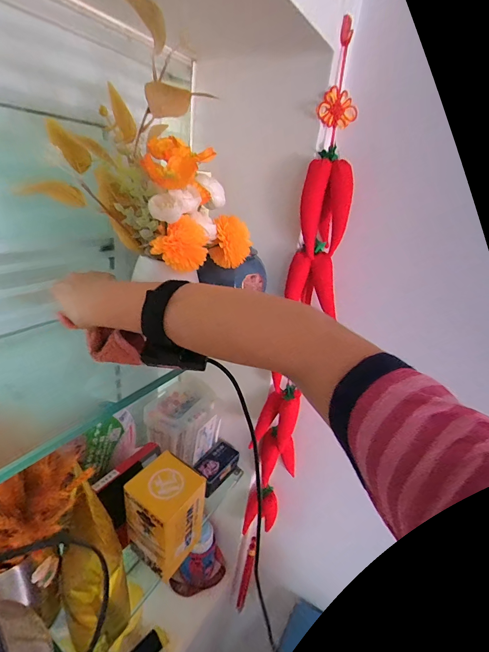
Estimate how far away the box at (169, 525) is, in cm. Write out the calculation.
Opposite edges: (164, 451), (164, 582)
Physical size ≈ 22.4 cm
Size in the image = 582 - 451 = 131 px
Focal length ≈ 320 px
Distance from the camera = focal length * physical size / size in the image = 320 * 22.4 / 131 = 54.7 cm
